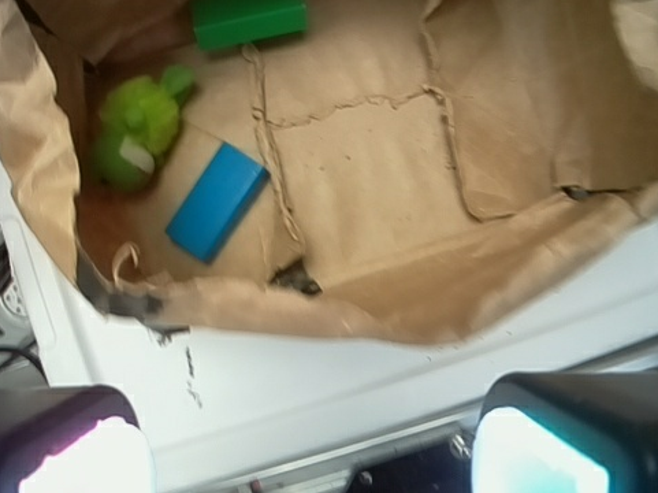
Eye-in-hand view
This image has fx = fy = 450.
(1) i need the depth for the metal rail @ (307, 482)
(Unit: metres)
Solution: 0.278
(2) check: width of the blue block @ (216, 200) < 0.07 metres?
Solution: yes
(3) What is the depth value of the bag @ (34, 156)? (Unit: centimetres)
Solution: 15.3
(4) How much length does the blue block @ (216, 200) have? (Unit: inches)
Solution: 2.6
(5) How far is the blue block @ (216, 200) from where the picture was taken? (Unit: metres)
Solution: 0.258
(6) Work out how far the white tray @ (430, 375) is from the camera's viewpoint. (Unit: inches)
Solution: 10.7
